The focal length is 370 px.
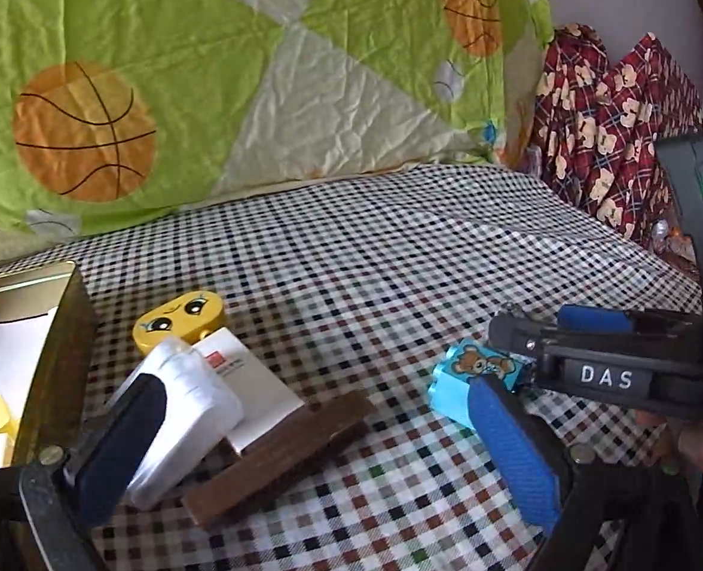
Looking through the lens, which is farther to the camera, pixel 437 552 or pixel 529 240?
pixel 529 240

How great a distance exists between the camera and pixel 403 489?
0.509ft

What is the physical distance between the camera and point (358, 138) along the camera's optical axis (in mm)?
447

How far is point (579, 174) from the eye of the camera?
24.45 inches

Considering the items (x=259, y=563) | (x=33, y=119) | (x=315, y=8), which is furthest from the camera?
(x=315, y=8)

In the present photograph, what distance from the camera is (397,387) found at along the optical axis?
0.21m

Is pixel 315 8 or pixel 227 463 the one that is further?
pixel 315 8

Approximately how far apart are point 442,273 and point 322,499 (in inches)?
8.41

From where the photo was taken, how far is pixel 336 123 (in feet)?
1.38

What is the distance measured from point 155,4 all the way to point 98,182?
196mm

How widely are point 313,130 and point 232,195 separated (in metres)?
0.13

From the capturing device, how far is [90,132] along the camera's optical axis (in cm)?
27.0

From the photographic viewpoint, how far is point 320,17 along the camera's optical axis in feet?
1.10

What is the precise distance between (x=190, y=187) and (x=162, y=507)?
0.33 meters

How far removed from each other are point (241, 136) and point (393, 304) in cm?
25.1

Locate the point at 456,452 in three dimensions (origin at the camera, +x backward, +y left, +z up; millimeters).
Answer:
(-171, -56, -87)

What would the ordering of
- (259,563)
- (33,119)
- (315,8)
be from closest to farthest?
(259,563) → (33,119) → (315,8)

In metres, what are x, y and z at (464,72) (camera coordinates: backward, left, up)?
(-0.472, -0.180, 0.320)

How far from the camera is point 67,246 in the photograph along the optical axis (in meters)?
0.34

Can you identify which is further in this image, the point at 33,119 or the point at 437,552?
the point at 33,119

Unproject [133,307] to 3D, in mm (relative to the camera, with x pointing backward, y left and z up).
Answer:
(-259, 177, -19)

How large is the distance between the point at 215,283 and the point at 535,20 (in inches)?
29.69

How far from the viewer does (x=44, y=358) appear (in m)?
0.14
